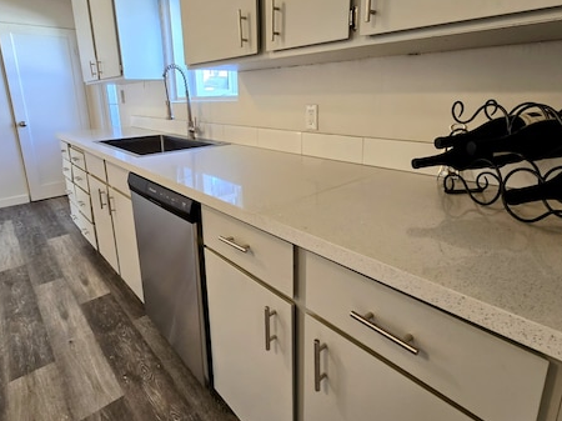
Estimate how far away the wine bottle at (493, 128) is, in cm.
77.7
